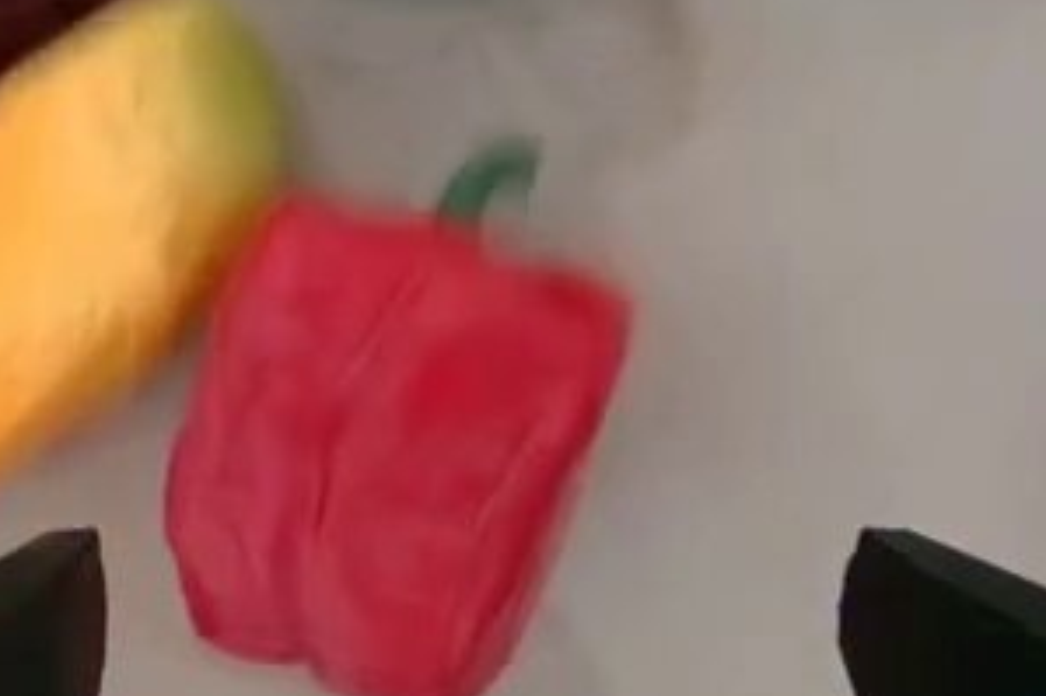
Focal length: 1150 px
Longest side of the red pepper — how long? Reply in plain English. Approximately 10.1 cm.
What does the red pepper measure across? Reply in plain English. Maybe 6.4 cm.
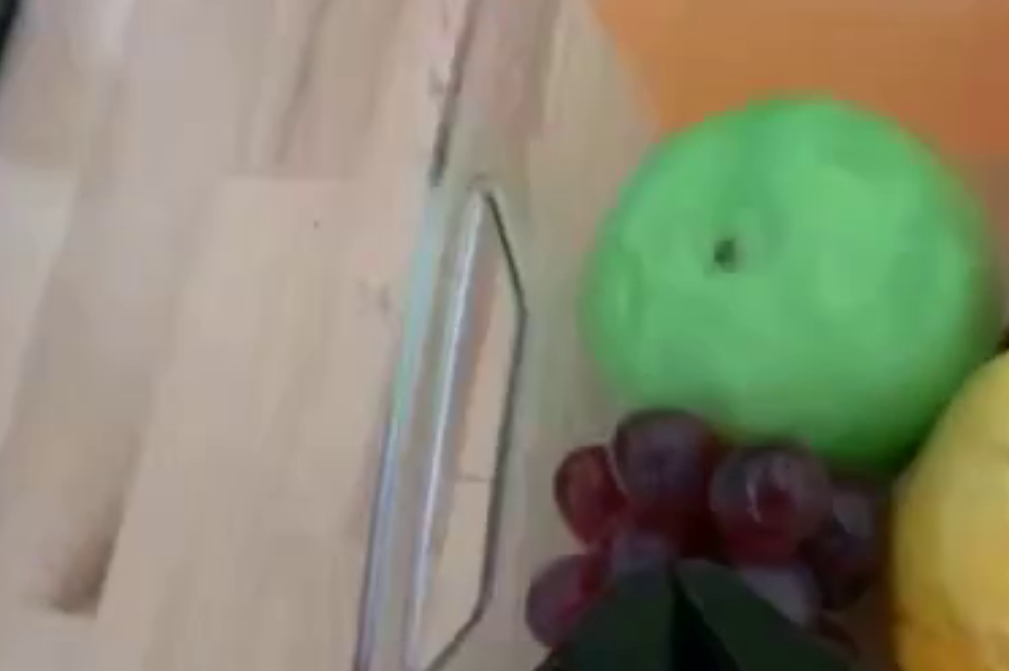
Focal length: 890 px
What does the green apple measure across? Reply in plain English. Maybe 6.9 cm.
